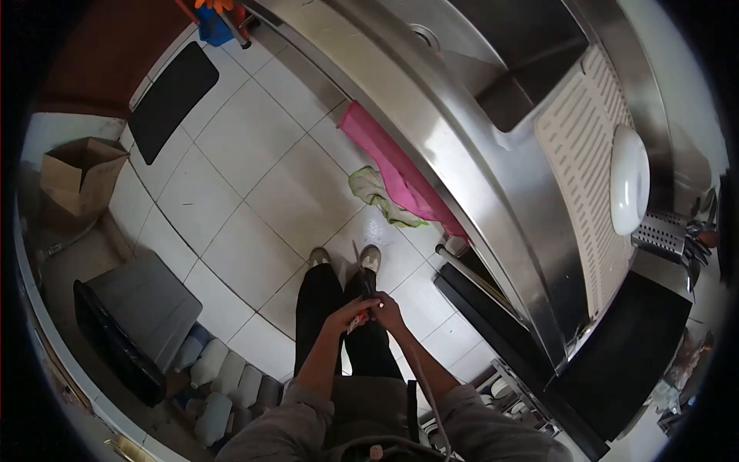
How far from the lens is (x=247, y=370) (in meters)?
1.015

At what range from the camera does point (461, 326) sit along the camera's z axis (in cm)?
125.6

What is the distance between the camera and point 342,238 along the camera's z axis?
3.412 feet

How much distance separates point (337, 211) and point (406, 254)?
37.0cm

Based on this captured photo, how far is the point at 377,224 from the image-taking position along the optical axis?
1.066 metres

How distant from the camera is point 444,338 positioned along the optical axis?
1.268 meters

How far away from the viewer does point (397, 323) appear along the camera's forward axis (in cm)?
51.0

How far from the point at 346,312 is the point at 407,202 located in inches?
11.55

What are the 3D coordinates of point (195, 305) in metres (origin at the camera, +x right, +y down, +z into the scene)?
(-0.906, 0.388, 0.892)

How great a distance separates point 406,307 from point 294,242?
2.114ft

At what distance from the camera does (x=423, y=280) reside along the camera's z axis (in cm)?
113.4

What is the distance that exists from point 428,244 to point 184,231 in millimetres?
1188

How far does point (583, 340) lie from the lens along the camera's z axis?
0.342 m

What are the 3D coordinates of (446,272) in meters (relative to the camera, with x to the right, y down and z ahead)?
(0.343, 0.209, 1.083)

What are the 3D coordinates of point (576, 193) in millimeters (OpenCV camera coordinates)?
(283, -50, 237)

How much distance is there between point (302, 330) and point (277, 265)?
1.048ft

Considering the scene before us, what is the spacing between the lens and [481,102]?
46.4cm
